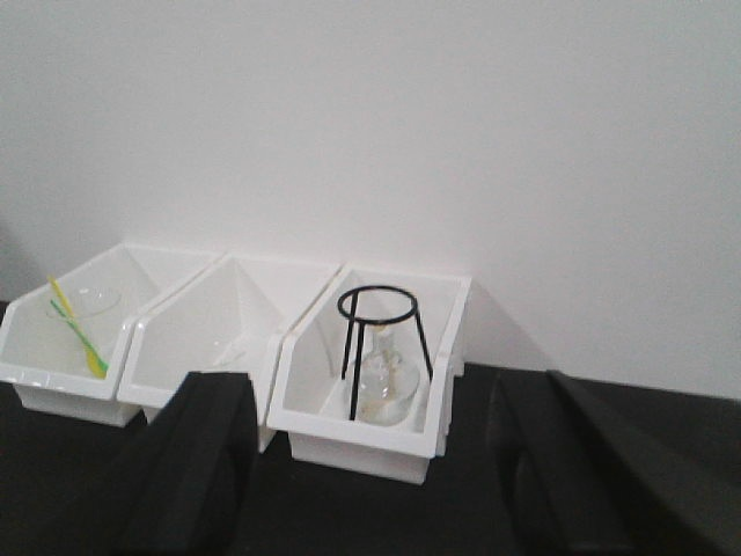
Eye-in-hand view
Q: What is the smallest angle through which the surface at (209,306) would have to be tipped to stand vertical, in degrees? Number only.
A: 5
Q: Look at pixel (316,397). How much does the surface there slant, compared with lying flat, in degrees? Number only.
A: 86
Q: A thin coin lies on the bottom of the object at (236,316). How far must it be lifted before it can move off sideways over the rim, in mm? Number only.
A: 110
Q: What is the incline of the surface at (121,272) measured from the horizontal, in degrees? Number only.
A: 68
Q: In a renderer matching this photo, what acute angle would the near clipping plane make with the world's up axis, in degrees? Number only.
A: 25
